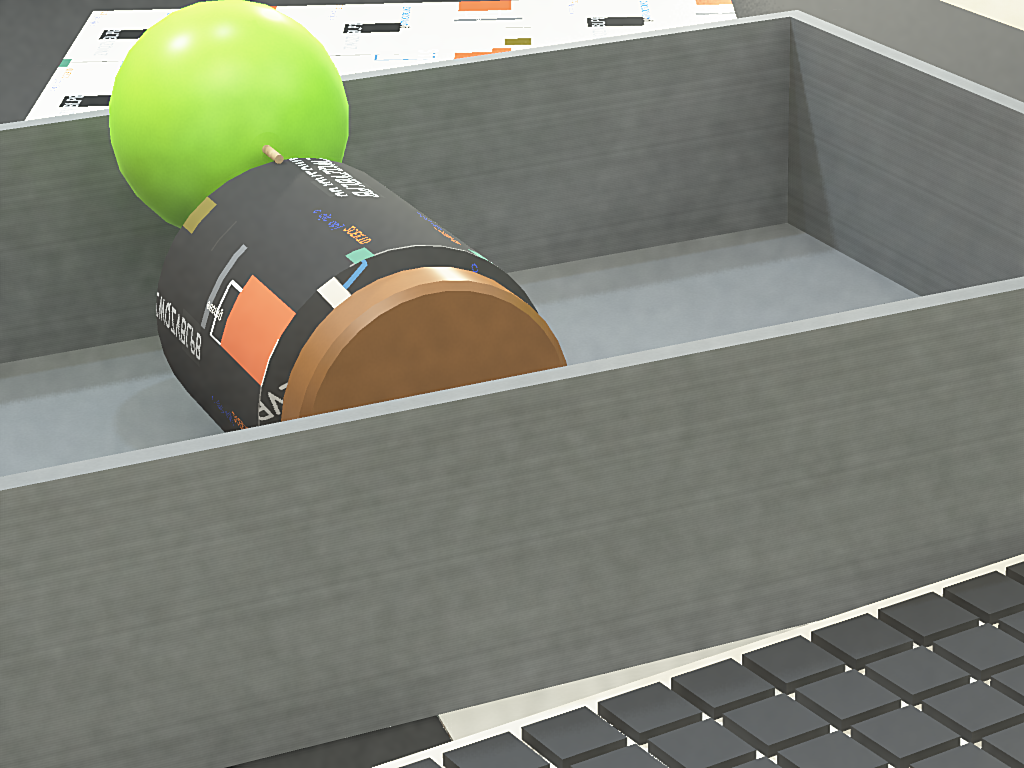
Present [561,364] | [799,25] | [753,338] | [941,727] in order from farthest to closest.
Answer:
1. [799,25]
2. [561,364]
3. [753,338]
4. [941,727]

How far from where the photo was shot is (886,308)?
1.962ft

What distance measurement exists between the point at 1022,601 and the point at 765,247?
291 mm

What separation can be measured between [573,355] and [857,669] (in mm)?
228

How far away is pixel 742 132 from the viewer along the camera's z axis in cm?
86.2

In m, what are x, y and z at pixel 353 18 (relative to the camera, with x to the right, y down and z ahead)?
(-0.072, -0.167, 1.179)

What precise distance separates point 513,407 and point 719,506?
0.203 ft

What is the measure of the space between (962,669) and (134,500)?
7.19 inches

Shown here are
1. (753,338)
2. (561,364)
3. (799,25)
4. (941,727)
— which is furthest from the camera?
(799,25)

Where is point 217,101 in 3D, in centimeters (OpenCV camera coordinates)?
(-8.0, -7.6, 69.6)

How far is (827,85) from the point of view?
2.757 ft

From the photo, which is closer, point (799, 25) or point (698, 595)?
point (698, 595)

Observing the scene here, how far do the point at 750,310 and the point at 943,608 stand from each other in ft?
0.766

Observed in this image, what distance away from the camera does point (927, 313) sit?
1.964 feet

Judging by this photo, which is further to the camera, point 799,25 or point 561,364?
point 799,25

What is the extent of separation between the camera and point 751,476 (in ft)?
1.946

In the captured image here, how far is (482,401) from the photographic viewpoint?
0.556 metres

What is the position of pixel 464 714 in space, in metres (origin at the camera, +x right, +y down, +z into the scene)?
(-0.011, 0.074, 0.579)

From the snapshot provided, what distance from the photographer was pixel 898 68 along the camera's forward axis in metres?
0.799

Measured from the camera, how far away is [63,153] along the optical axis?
2.509 feet

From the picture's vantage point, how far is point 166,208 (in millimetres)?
714

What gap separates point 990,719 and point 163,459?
7.07 inches

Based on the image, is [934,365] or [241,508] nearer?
[241,508]
